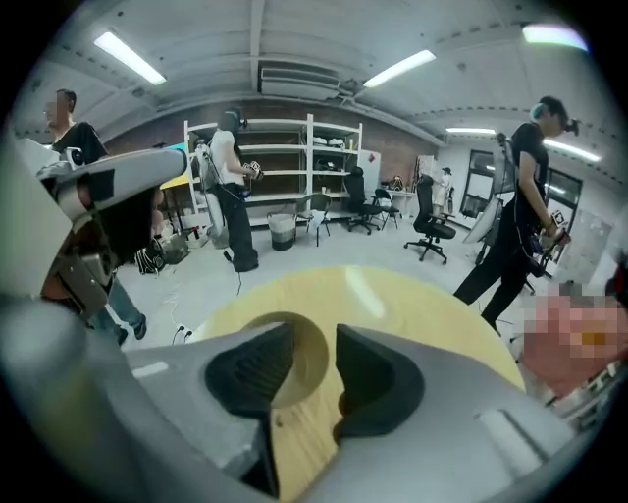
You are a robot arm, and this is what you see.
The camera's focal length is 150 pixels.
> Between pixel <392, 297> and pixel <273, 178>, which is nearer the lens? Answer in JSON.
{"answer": "pixel <392, 297>"}
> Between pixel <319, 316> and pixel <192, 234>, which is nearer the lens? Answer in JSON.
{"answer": "pixel <319, 316>"}
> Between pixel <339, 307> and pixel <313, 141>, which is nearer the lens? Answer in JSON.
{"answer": "pixel <339, 307>"}
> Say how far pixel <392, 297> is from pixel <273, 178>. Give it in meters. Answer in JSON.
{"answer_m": 3.04}
